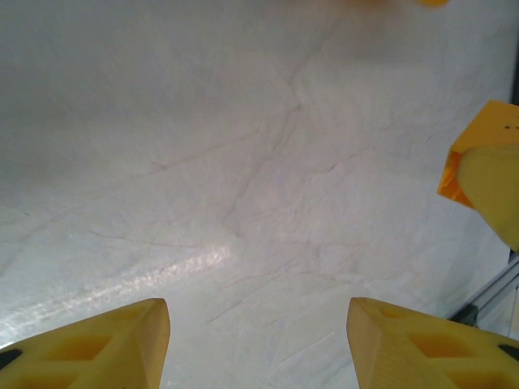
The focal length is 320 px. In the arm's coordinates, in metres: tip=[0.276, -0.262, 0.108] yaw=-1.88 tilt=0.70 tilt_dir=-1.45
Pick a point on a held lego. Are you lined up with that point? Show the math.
Held lego: pixel (477, 154)
Spot straight below the gripper: (150, 239)
Gap right in the picture: about 0.092 m
Gap up in the picture: about 0.044 m
Picture right, in the arm's axes = (cos(yaw), sin(yaw)) = (cos(-1.88), sin(-1.88)) = (-0.304, -0.953)
Picture up, in the arm's axes = (-sin(yaw), cos(yaw)) = (0.953, -0.304)
Move = gap right * picture right + gap up * picture up = 0.092 * (-0.304, -0.953) + 0.044 * (0.953, -0.304) = (0.014, -0.101) m
Target = tip + move = (0.276, -0.262) + (0.014, -0.101) = (0.290, -0.363) m
Length of the move = sqrt(0.014^2 + (-0.101)^2) = 0.102 m
Lined up (within 0.02 m)? 0.102 >= 0.02, so no
